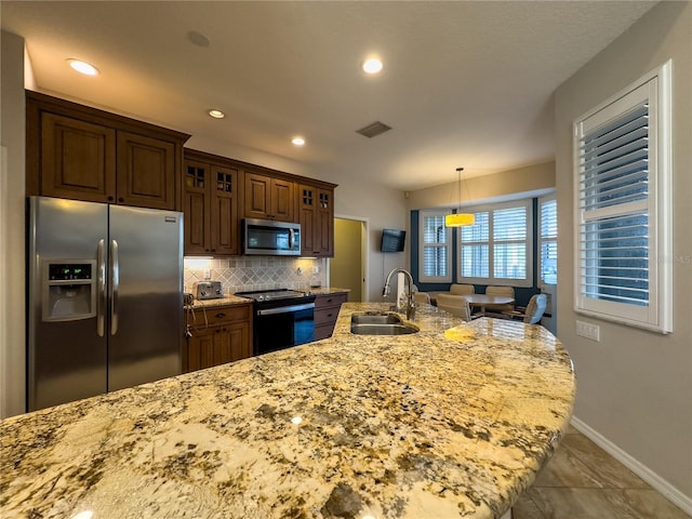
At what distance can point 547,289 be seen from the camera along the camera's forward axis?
4.77 m

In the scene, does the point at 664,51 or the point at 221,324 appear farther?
the point at 221,324

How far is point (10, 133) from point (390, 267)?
506 cm

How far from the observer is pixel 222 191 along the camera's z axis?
3219 mm

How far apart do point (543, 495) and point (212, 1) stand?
3350 millimetres

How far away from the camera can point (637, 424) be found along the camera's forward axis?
1.77 meters

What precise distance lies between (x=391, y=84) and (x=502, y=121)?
139 centimetres

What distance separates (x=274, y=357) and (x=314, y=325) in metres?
2.54

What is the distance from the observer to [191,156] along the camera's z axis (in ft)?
9.81

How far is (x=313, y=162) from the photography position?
4316 millimetres

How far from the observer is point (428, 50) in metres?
1.96

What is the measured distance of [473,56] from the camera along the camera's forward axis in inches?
79.6

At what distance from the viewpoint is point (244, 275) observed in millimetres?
3666

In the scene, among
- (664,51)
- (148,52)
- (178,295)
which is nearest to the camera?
(664,51)

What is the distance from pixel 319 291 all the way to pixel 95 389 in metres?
2.45

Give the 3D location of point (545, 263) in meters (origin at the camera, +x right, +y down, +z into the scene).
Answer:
(3.41, 0.06, 4.88)

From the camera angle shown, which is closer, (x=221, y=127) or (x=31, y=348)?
(x=31, y=348)

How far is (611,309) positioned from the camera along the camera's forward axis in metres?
1.92

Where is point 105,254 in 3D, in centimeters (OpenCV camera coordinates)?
(-174, -4, 206)

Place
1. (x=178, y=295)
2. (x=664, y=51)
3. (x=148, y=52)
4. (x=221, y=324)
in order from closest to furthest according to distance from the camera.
(x=664, y=51) → (x=148, y=52) → (x=178, y=295) → (x=221, y=324)

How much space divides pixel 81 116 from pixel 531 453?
3126mm

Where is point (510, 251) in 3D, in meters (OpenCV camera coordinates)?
(3.05, -0.15, 5.27)
